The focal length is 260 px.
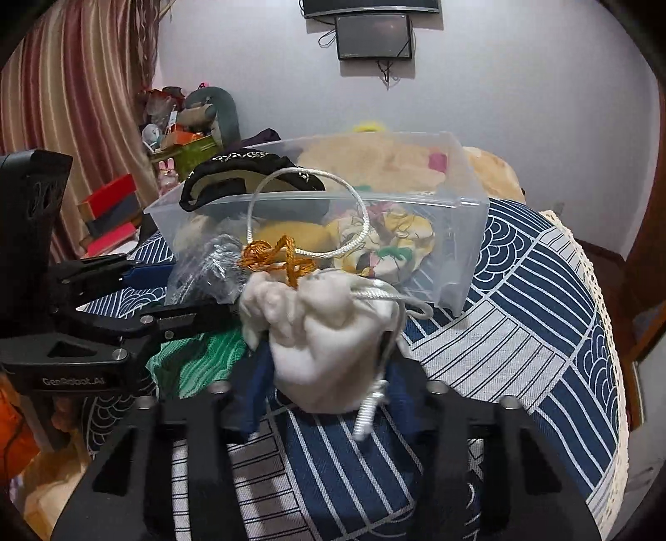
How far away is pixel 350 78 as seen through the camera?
1135 mm

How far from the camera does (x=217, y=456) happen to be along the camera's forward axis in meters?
0.049

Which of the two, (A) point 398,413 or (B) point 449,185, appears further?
(B) point 449,185

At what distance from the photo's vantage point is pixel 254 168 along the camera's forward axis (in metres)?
0.154

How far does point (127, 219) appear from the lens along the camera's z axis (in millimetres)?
896

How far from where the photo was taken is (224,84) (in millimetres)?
1322

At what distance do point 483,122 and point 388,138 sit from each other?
4.422 feet

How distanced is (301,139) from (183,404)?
0.275 meters

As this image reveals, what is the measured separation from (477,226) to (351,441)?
11.3 centimetres

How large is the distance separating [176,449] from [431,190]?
309mm

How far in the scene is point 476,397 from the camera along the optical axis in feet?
0.336

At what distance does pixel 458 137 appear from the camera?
115.9 centimetres

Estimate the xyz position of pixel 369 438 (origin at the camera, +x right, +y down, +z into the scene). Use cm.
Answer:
(2.0, 7.4, 10.0)

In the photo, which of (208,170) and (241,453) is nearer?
(241,453)

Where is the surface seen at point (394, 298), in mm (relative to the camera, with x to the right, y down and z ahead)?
(26, 8, 97)

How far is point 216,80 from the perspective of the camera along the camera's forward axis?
1310mm

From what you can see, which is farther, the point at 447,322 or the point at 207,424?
the point at 447,322

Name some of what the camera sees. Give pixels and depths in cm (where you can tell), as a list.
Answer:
- clear plastic bin (466, 266)
- cloth (541, 333): 10.9 cm
- white drawstring pouch (329, 346): 8.8 cm
